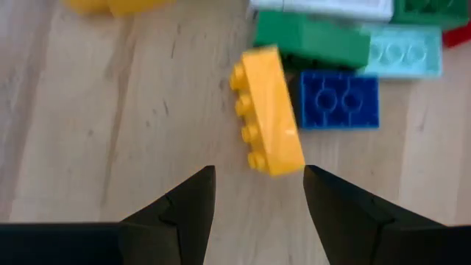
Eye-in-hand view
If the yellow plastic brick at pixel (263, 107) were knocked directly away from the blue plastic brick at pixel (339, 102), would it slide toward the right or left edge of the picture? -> Left
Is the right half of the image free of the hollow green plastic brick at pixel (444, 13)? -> No
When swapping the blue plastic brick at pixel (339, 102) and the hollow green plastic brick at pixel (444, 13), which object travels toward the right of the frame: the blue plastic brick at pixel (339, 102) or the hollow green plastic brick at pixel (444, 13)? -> The blue plastic brick
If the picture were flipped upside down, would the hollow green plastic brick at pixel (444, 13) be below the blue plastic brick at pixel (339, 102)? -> Yes
